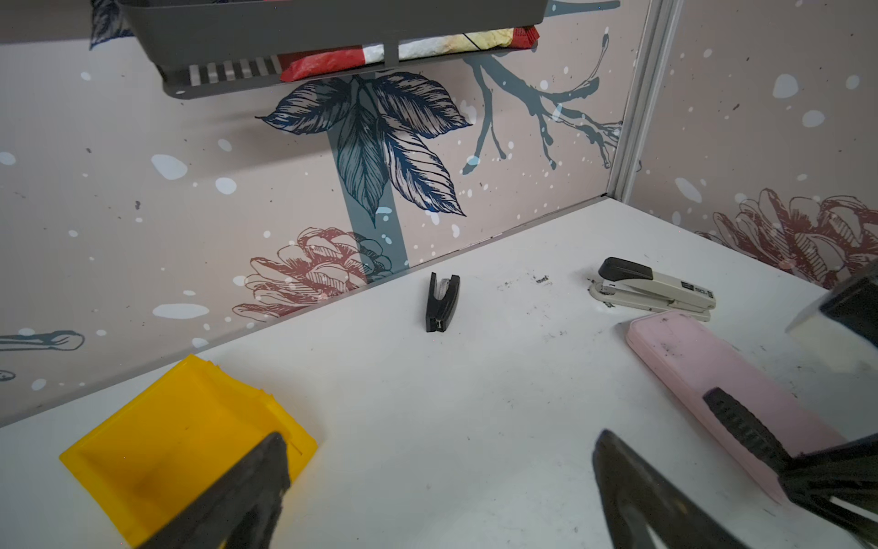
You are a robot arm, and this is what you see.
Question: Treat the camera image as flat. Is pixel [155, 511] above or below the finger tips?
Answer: Below.

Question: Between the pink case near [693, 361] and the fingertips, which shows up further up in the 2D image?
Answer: The pink case near [693, 361].

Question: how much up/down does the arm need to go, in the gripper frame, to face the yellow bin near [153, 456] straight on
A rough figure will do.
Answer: 0.23 m down.

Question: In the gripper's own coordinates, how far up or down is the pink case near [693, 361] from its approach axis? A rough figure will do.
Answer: 0.16 m down.

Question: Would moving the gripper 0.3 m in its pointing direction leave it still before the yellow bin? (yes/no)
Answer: No.

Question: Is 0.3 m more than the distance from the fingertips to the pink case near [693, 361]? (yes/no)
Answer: No.

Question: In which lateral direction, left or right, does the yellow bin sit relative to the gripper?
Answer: Left.

